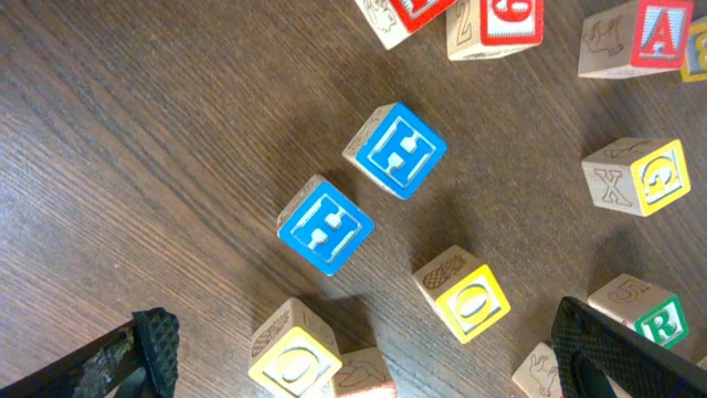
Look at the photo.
Prompt: If the blue-edged cube @ (325,227) were moved halfway toward the block @ (636,177), would it then be right of the block @ (636,177) in the camera's view?
Response: No.

Prompt: A point further along the ray from the blue-edged cube @ (325,227) past the block @ (636,177) lies on which side of the block @ (636,177), left or right?
Response: Right.

